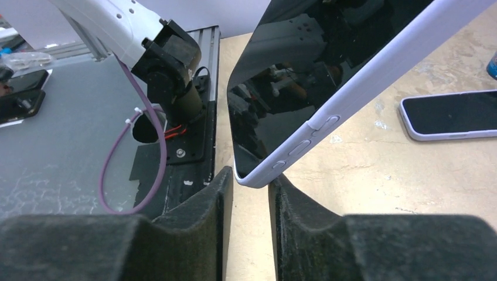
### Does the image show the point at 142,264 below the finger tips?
yes

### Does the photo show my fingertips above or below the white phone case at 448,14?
below

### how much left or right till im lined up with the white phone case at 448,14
4.2 cm right

